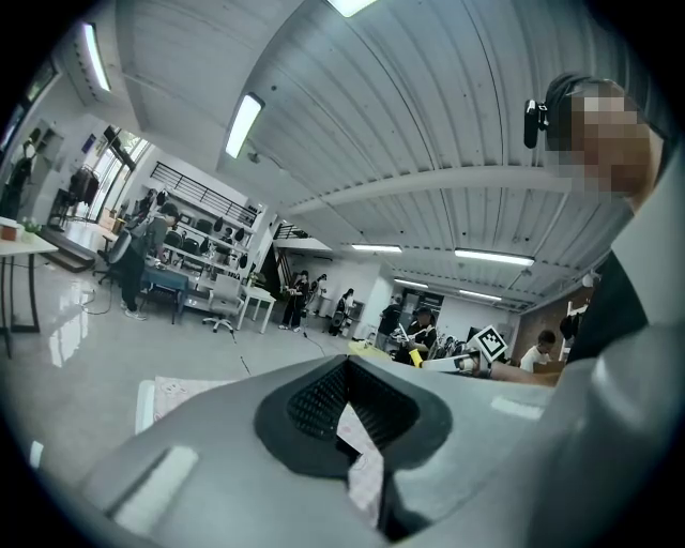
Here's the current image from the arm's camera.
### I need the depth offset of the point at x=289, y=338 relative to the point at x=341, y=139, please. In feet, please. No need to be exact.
6ft

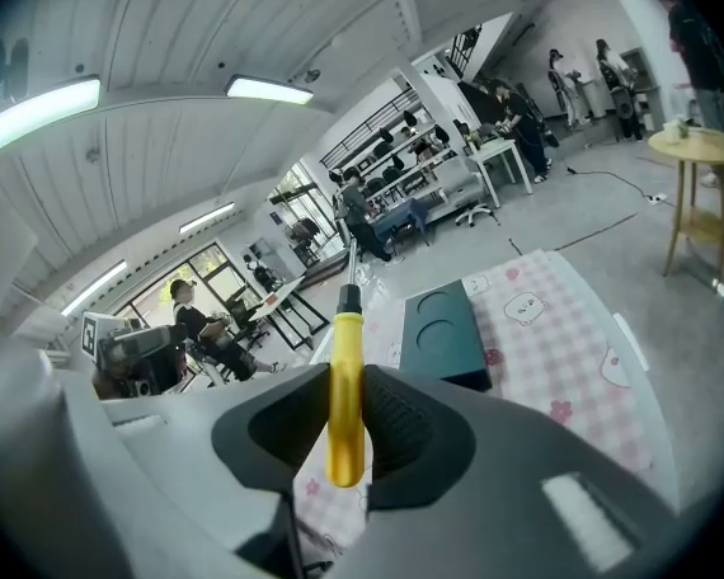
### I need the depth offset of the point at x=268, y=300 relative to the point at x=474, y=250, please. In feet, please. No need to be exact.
1ft

